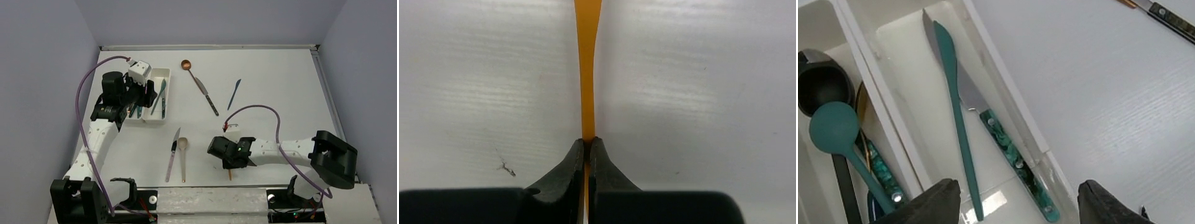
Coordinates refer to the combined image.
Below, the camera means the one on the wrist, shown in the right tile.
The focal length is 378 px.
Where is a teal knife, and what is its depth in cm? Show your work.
Location: (957, 113)
Edges: (941, 25), (983, 218)
Apparent size = sqrt((983 - 941)^2 + (218 - 25)^2) = 198 px
True size: about 18.3 cm
Depth = focal length * true size / apparent size = 378 * 18.3 / 198 = 34.9 cm
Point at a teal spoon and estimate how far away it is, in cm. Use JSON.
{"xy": [837, 128], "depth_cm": 30.0}
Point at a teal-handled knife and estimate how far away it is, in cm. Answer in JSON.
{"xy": [1011, 151], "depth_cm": 33.0}
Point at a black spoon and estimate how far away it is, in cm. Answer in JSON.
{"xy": [818, 83], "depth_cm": 32.1}
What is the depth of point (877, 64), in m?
0.293
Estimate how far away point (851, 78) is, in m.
0.351
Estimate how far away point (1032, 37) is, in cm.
37.0
